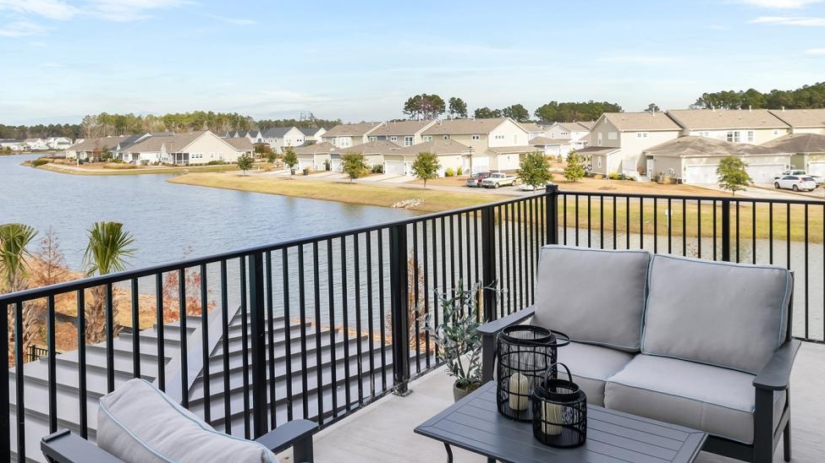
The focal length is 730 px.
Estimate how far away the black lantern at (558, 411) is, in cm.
212.9
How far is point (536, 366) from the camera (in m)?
2.414
